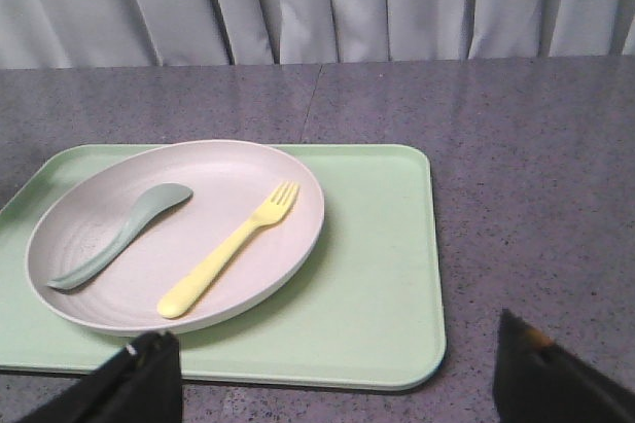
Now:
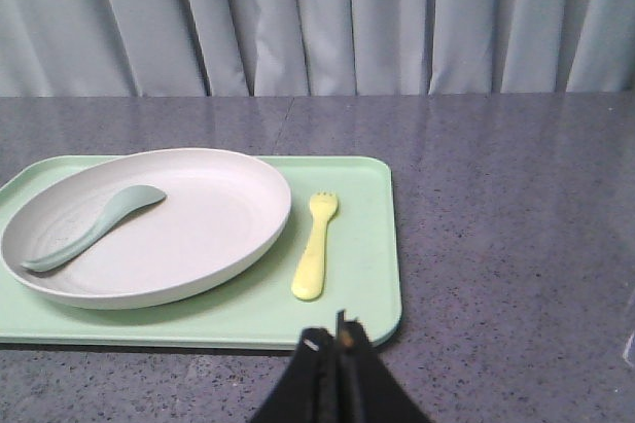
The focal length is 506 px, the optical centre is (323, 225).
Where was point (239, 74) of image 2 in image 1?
[263, 40]
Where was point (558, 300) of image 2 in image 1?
[615, 325]
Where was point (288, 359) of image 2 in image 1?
[326, 396]
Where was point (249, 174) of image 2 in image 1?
[278, 169]
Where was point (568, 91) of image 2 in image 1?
[625, 53]
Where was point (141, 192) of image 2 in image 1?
[167, 192]
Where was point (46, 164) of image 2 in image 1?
[70, 154]
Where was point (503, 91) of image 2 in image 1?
[552, 54]
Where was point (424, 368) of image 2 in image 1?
[471, 410]
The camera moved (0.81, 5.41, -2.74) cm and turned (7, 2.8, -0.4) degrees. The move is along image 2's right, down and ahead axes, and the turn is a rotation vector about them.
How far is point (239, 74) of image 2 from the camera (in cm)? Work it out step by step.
In image 1: (263, 40)
Lens distortion: small
Without the rotation = (263, 40) rotated by (-7, -2.8, 0.4) degrees = (241, 106)
Shift in y = 106 − 74 = 32 px
Pixels from centre = 106 − 225 = -119 px
Depth = (focal length × move down − pixels from centre × move ahead) ÷ shift = (506 × 5.41 − (-119) × (-2.74)) ÷ 32 = (2737.46 − 326.06) ÷ 32 = 2411.4 ÷ 32 = 75.4 cm
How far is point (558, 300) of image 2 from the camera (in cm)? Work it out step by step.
In image 1: (615, 325)
Lens distortion: small
Without the rotation = (615, 325) rotated by (-7, -2.8, 0.4) degrees = (591, 390)
Shift in y = 390 − 300 = 90 px
Pixels from centre = 390 − 225 = 165 px
Depth = (focal length × move down − pixels from centre × move ahead) ÷ shift = (506 × 5.41 − 165 × (-2.74)) ÷ 90 = (2737.46 − (-452.1)) ÷ 90 = 3189.56 ÷ 90 = 35.4 cm
